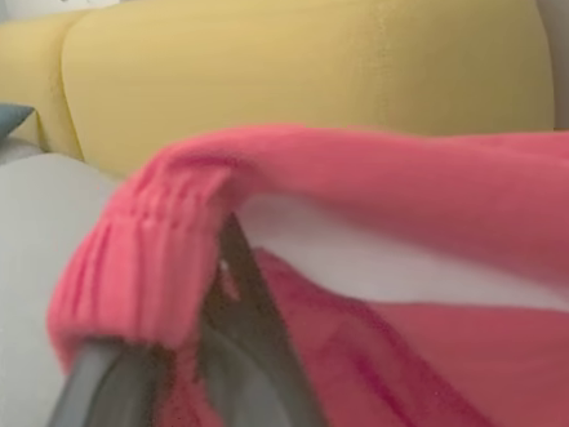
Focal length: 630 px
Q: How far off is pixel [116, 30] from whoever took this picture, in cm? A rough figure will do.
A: Approx. 124cm.
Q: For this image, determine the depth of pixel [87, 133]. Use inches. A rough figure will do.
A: Approx. 59in.
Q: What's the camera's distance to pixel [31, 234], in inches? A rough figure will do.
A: Approx. 39in.
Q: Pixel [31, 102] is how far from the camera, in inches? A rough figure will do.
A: Approx. 71in.
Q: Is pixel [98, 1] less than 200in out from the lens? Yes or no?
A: Yes.
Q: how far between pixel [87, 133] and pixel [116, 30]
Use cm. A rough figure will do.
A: Approx. 35cm.
